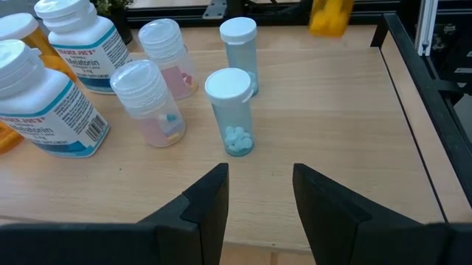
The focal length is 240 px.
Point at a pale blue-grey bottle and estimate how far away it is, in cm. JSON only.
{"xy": [238, 29], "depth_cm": 16.5}
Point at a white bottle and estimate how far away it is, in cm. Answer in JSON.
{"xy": [85, 40], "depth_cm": 18.7}
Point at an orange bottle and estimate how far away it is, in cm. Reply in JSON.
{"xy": [10, 138], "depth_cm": 20.2}
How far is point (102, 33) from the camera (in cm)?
19.3
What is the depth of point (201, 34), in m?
0.56
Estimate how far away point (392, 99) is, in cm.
18.9
